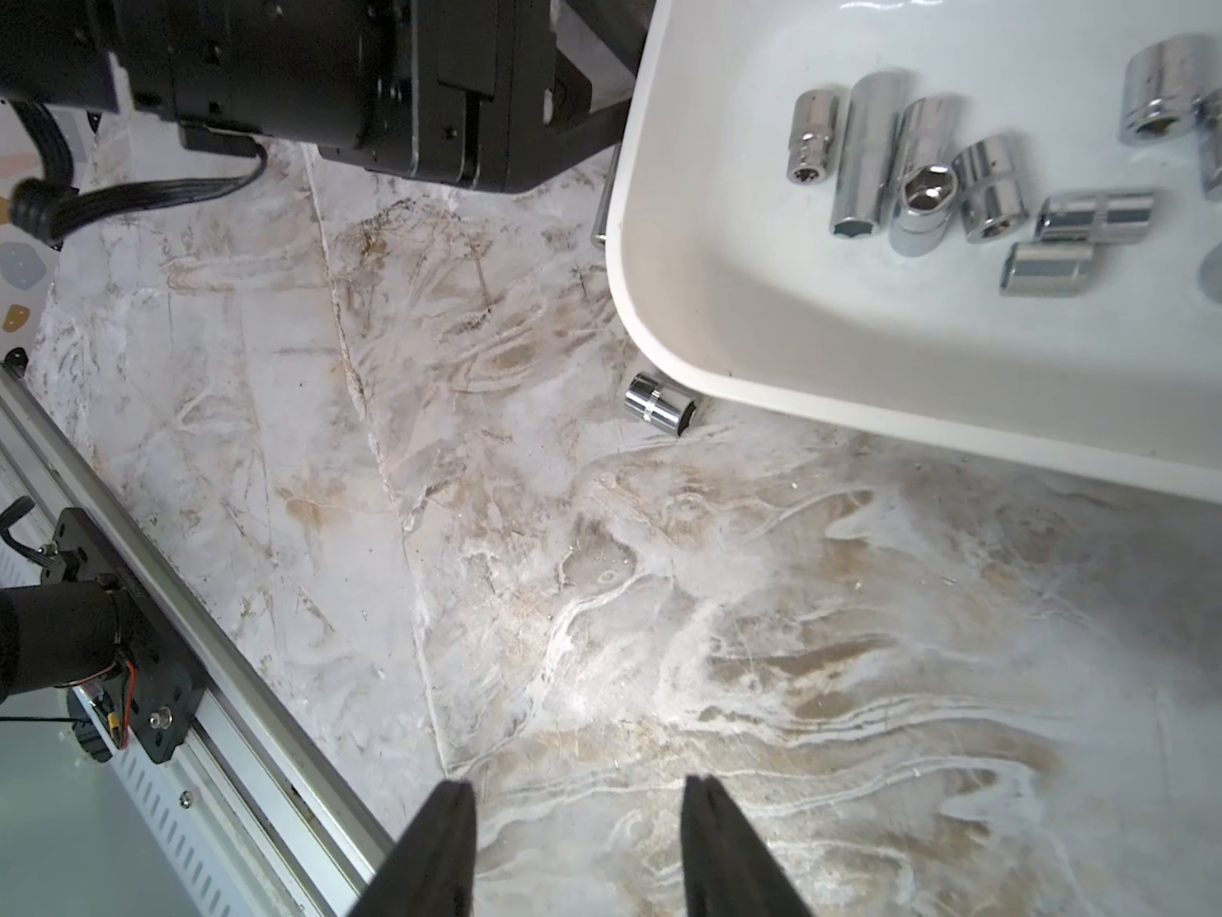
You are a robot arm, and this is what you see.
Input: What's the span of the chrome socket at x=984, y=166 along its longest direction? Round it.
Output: 3 cm
